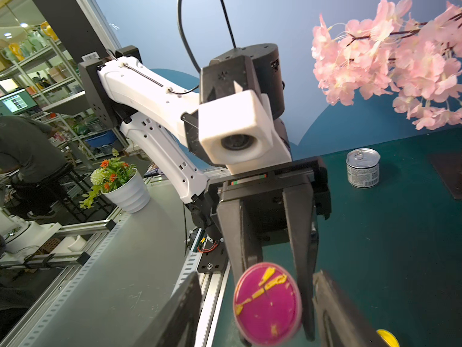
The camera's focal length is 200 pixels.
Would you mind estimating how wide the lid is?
approx. 3.2 cm
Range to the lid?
approx. 9.5 cm
